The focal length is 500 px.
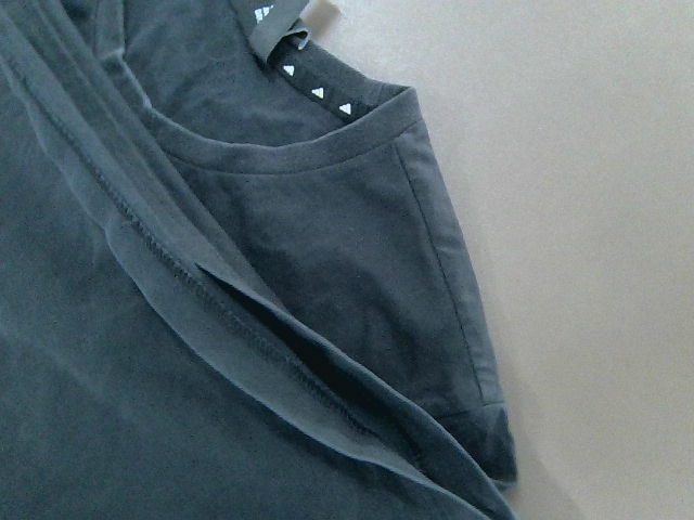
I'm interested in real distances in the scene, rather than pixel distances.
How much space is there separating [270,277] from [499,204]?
0.369 ft

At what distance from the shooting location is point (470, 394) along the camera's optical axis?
0.208 meters

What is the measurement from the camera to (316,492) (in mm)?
197

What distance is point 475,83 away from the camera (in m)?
0.247

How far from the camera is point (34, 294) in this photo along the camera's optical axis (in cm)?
21.8

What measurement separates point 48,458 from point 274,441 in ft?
0.322

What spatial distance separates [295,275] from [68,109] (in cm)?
12.9

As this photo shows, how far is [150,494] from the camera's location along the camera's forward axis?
0.203m

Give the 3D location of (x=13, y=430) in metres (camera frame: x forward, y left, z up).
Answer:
(0.215, 0.144, -0.074)

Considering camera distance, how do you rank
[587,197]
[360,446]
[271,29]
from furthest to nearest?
[271,29] > [587,197] > [360,446]

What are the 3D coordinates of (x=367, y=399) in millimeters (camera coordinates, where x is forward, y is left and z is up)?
(205, -8, -58)

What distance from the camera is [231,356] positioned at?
0.200 meters

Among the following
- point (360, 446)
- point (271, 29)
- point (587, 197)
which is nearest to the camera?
point (360, 446)

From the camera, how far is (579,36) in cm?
24.5

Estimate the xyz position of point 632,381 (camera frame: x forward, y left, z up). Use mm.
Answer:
(213, -121, -53)

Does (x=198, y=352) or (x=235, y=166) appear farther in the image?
(x=235, y=166)

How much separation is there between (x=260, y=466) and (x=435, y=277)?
0.350 feet

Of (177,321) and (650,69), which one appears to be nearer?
(177,321)

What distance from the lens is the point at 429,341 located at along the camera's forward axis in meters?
0.218

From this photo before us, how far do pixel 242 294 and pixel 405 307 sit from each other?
72 mm

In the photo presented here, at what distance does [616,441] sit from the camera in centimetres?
20.9

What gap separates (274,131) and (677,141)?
0.189 meters

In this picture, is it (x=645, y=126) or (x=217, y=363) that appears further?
(x=645, y=126)
